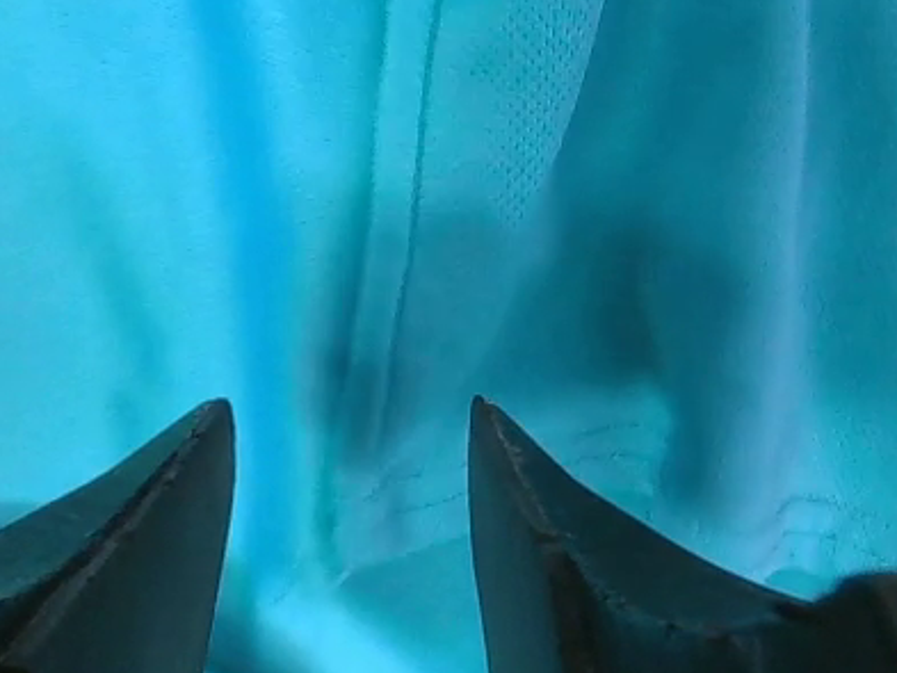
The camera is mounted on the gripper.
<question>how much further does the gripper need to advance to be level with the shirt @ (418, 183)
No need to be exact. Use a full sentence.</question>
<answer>Projected onto the approach axis, the distance from the fingertips to the shirt @ (418, 183) comes to 2 inches.</answer>
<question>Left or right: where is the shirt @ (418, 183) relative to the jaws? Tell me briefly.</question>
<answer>The shirt @ (418, 183) lies to the gripper's right.</answer>
